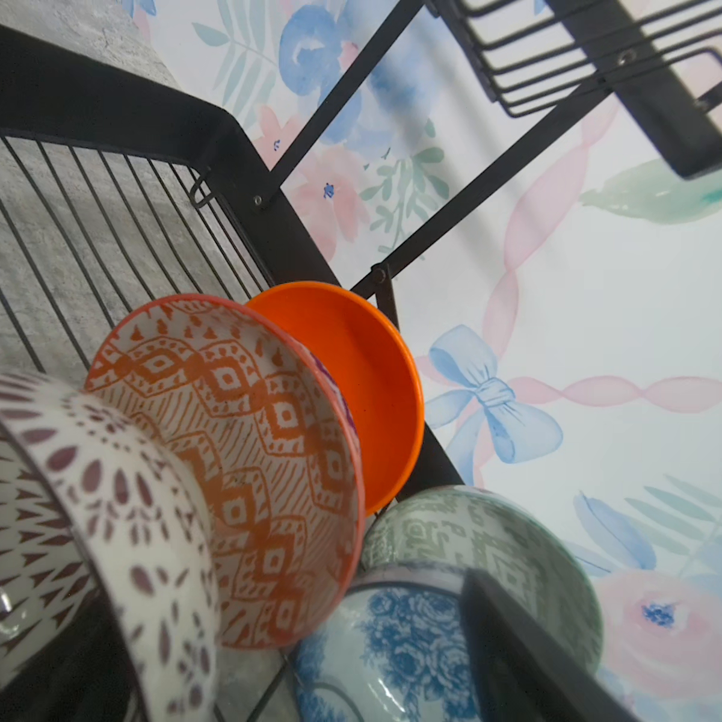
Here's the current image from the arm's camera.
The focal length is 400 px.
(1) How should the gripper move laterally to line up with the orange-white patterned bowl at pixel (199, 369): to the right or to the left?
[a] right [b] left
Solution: [b]
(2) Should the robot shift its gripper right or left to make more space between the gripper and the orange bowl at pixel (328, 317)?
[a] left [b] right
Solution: [a]
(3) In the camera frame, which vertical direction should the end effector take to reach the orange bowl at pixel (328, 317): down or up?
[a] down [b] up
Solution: [b]
